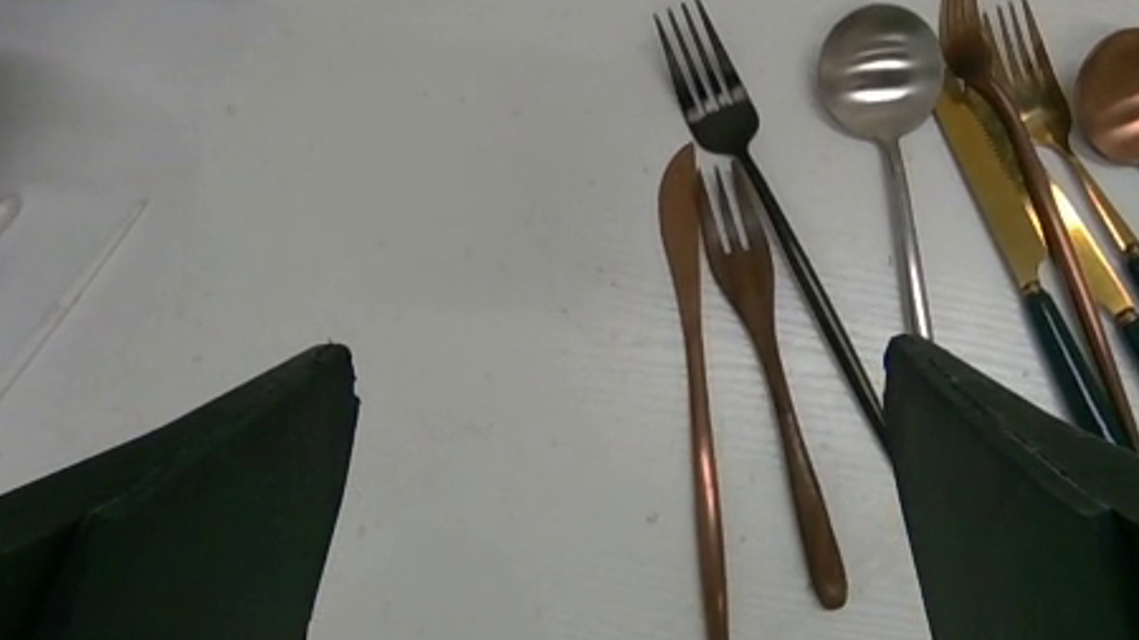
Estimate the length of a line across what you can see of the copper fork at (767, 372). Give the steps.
Physical span ~ 16.1 cm
Edge pixels: (718, 174), (826, 606)
Span in pixels = sqrt((826 - 718)**2 + (606 - 174)**2) = 445 px
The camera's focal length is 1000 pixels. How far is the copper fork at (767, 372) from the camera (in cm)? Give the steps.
Depth = focal length * physical span / span in pixels = 1000 * 16.1 / 445 = 36.2 cm
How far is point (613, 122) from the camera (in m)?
0.401
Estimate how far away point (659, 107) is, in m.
0.402
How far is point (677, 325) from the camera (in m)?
0.377
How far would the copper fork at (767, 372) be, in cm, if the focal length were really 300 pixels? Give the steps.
Depth = focal length * physical span / span in pixels = 300 * 16.1 / 445 = 10.9 cm
